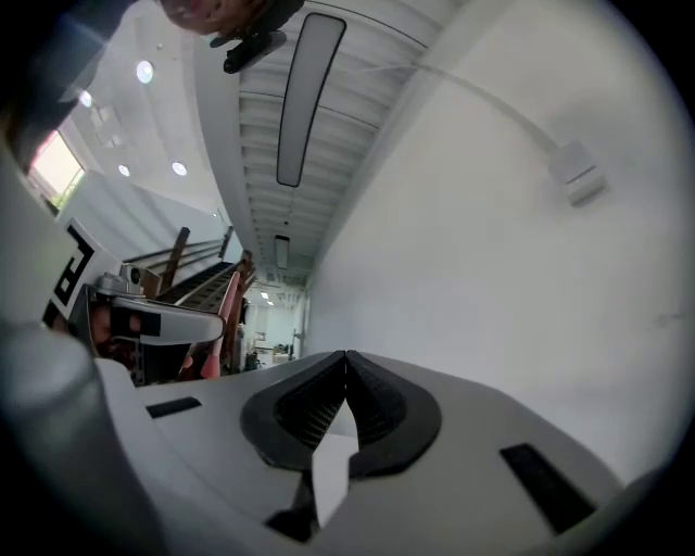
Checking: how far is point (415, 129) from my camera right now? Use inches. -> Point (415, 129) sits about 22.4 in away.
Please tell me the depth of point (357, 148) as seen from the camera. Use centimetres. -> It's about 122.7 cm away.
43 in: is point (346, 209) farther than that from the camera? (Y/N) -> Y.
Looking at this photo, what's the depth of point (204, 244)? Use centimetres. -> 344.6 cm.
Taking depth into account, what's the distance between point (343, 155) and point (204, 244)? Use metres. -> About 4.263 m.
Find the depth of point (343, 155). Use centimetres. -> Around 130.2 cm.
